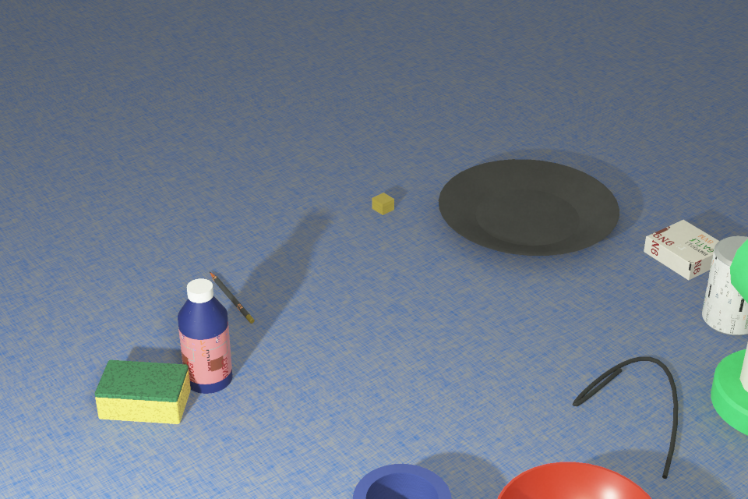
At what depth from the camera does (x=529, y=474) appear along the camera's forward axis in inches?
52.16

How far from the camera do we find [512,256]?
174.6cm

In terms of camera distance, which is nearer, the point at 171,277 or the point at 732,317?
the point at 732,317

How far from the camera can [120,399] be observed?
1445 millimetres

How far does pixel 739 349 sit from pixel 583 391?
8.93 inches

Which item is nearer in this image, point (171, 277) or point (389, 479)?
point (389, 479)

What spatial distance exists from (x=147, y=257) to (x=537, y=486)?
68.5 centimetres

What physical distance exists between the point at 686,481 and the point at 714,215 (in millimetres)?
566

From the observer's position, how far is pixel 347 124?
2061mm

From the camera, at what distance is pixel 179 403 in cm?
145.1

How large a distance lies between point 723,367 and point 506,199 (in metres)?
0.48

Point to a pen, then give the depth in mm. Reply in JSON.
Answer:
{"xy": [232, 299], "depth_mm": 1651}

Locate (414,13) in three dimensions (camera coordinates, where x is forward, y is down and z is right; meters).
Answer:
(2.431, -0.460, 0.078)

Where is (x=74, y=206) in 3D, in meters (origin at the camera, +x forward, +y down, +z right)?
(1.852, -0.064, -0.446)

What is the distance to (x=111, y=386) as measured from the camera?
1.45m

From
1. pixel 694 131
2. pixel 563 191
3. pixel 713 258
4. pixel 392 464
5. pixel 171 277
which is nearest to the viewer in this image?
pixel 392 464

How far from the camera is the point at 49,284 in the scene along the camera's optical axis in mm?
1688

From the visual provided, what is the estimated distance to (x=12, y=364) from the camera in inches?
61.00
